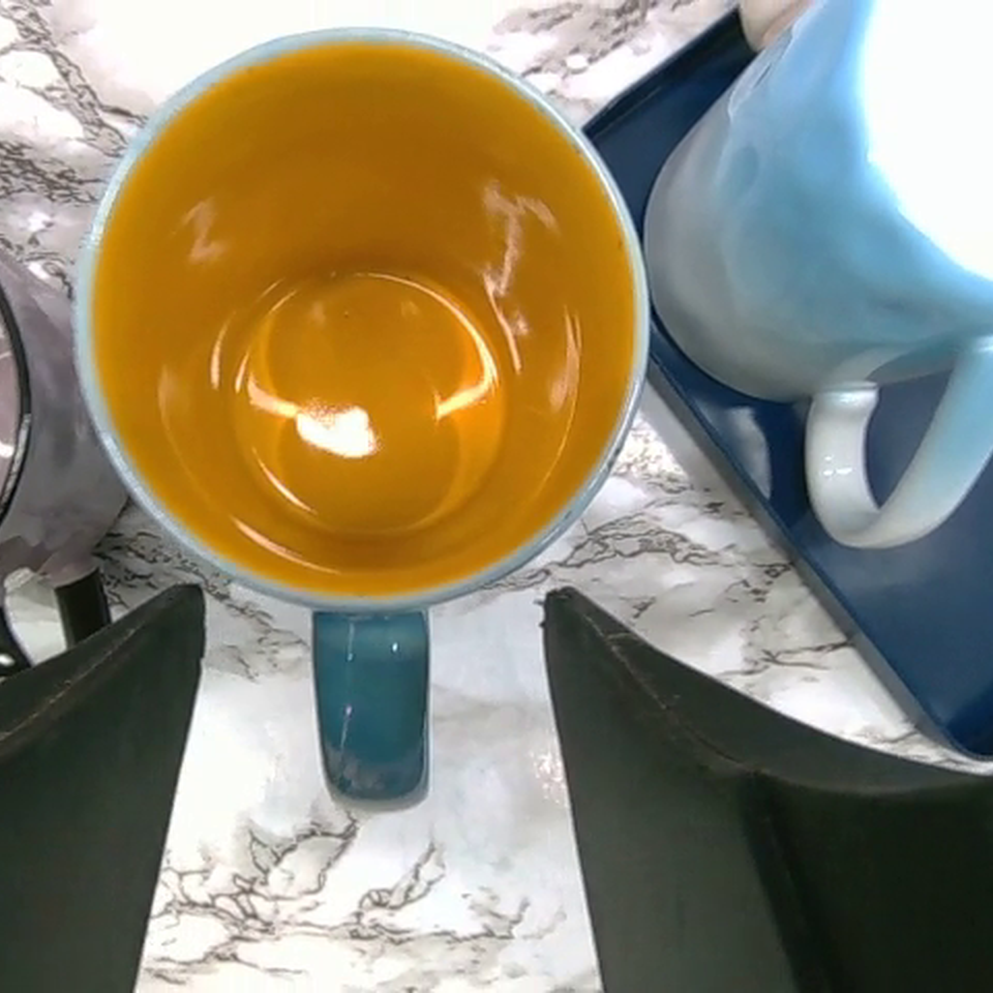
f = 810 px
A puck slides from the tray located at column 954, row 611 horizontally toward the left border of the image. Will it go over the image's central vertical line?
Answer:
yes
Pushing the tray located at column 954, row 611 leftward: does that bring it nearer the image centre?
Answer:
yes
